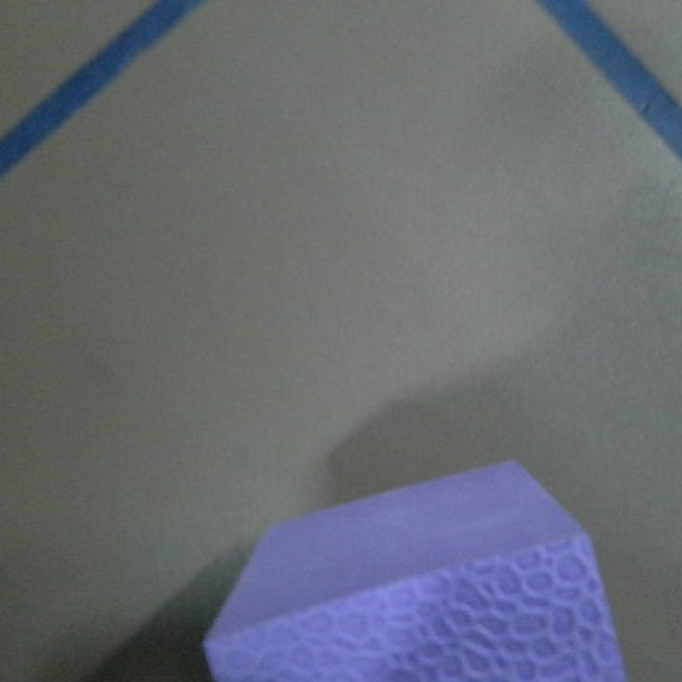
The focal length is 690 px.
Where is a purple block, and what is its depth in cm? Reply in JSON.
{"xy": [443, 597], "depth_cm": 10.7}
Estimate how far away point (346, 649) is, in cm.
10.8
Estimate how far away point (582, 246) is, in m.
0.194
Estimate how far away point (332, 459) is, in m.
0.195
